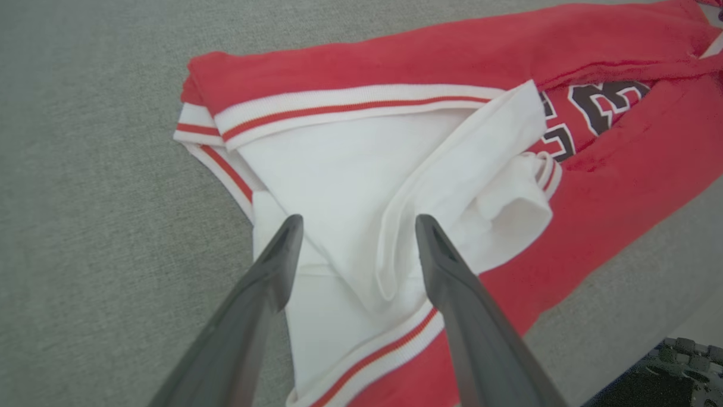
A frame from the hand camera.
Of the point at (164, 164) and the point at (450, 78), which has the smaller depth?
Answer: point at (164, 164)
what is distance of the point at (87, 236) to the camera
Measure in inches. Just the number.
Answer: 4.5
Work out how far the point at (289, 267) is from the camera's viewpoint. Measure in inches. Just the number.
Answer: 3.4
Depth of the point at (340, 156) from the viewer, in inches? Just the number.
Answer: 5.1
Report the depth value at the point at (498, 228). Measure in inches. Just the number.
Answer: 4.8
